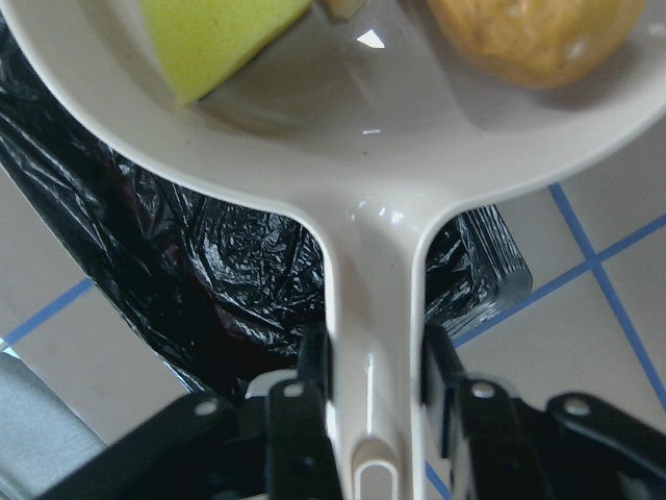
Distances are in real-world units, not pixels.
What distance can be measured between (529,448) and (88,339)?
1.363 ft

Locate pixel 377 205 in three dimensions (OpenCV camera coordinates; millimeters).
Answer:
(13, -14, 157)

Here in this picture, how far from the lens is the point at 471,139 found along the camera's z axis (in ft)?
0.567

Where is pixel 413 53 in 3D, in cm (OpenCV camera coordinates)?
(3.0, -7.7, 18.9)

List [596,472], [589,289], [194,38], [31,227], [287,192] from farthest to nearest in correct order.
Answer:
[589,289] > [31,227] > [194,38] > [287,192] > [596,472]

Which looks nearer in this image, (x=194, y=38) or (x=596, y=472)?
(x=596, y=472)

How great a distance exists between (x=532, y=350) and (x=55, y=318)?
1.383ft

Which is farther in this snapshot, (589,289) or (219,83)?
(589,289)

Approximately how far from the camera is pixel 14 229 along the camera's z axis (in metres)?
0.392

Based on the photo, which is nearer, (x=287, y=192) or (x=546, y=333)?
(x=287, y=192)

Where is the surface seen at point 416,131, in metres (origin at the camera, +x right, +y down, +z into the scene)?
(0.030, -0.044, 0.183)

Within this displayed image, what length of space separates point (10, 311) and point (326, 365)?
389mm

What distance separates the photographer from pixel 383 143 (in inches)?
7.12

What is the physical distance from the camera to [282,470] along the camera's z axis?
0.082 metres

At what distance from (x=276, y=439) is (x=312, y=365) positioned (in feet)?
0.129

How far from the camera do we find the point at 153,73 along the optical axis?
17.6 cm

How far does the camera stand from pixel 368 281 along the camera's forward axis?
0.152m

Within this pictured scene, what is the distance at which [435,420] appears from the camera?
12.8 centimetres

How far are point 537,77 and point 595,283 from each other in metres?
0.317

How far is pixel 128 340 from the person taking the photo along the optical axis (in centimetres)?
41.8

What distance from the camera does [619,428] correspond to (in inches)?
3.74

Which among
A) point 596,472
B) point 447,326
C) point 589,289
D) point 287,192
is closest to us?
point 596,472

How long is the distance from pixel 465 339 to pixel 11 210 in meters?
0.397
